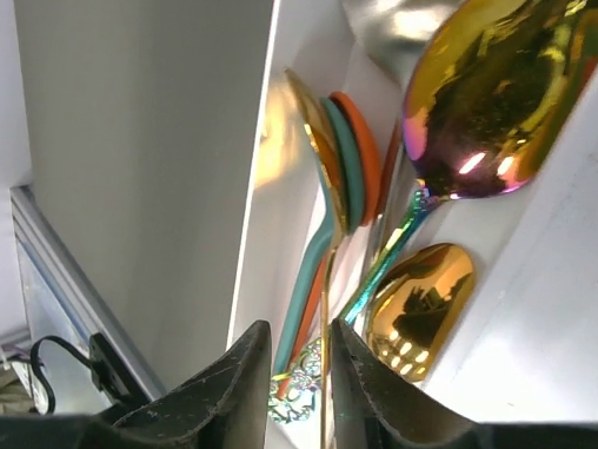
the shiny gold utensil at (420,299) forward distance from tips along the approach axis = 10 mm
required lateral move for the shiny gold utensil at (420,299) = right
